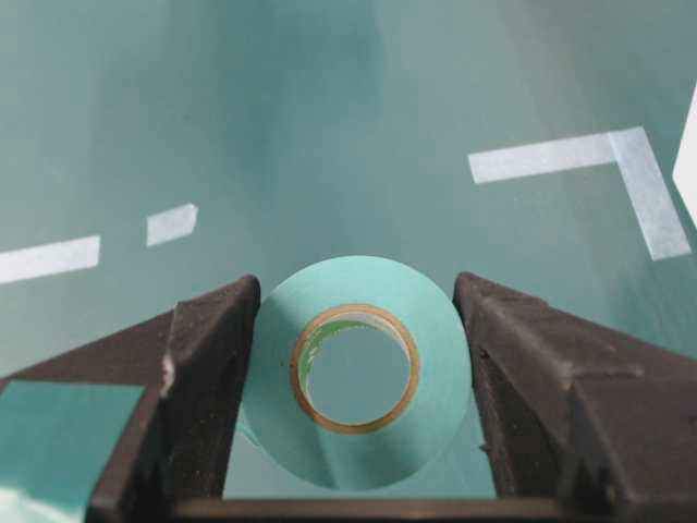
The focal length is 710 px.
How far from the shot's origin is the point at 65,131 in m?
0.404

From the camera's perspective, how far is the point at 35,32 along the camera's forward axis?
448 mm

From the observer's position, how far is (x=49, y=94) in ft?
1.379

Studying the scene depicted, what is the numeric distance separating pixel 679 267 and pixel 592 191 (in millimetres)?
53

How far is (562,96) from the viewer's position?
1.200ft

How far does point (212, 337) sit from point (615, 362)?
61mm

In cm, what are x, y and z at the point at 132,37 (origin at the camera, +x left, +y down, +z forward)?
(13.0, -14.4, 43.3)

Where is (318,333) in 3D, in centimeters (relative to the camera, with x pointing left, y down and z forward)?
(0.6, 1.4, 16.4)

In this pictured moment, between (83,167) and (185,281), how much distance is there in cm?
10.1

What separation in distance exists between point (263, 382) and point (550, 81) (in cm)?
28.1

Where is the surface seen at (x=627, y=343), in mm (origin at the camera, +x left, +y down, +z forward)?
(-42, 11, 105)

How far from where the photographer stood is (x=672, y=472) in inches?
3.05

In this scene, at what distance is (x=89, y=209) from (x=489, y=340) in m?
0.294

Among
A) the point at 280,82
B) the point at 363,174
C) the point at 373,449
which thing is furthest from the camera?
the point at 280,82

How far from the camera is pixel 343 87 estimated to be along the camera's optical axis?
0.390 metres

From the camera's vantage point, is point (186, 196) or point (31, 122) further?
point (31, 122)

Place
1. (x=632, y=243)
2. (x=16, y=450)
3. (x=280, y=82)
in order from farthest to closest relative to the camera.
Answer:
(x=280, y=82) → (x=632, y=243) → (x=16, y=450)

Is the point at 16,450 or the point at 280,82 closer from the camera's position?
the point at 16,450

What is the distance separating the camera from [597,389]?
0.292ft

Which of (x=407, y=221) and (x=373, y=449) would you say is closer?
(x=373, y=449)

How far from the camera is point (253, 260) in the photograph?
345mm

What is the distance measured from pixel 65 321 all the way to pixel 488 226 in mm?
209

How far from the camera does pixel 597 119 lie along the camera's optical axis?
0.356m
